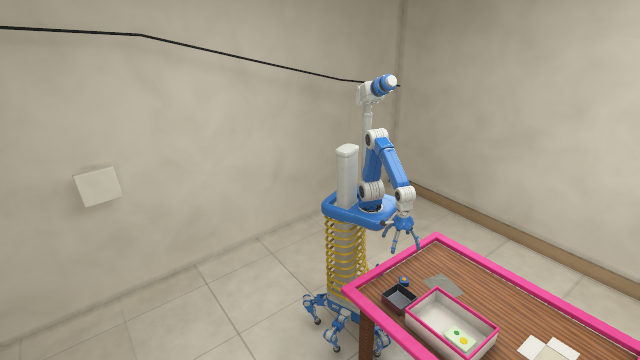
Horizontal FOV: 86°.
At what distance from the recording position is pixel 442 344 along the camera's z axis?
1.357m

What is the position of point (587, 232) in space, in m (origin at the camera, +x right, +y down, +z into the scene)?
(2.064, 0.405, 2.665)

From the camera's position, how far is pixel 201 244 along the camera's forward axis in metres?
2.971

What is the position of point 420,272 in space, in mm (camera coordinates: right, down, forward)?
(525, 484, 1805)

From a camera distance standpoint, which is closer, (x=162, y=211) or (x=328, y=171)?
(x=162, y=211)

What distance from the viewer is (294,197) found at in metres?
3.423

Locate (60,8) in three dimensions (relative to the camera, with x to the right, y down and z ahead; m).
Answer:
(-1.429, -0.944, 1.901)

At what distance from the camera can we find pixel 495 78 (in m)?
2.878

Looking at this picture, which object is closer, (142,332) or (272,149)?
(142,332)

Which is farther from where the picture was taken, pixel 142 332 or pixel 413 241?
pixel 413 241

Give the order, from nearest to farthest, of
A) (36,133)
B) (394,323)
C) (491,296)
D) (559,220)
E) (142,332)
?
(394,323), (491,296), (36,133), (142,332), (559,220)

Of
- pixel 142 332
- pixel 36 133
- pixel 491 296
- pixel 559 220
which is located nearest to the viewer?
pixel 491 296

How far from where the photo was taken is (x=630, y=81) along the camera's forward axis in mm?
2204

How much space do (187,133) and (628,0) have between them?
117.84 inches

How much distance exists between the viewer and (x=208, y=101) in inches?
101.31

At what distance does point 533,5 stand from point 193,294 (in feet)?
10.936

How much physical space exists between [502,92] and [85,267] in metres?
3.485

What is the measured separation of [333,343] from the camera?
6.761 ft

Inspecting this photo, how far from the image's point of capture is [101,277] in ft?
8.386

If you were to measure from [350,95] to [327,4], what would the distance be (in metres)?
0.848

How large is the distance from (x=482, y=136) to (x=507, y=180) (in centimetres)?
44.6

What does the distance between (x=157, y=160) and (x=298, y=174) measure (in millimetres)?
1290

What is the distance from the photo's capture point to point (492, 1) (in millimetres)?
2720
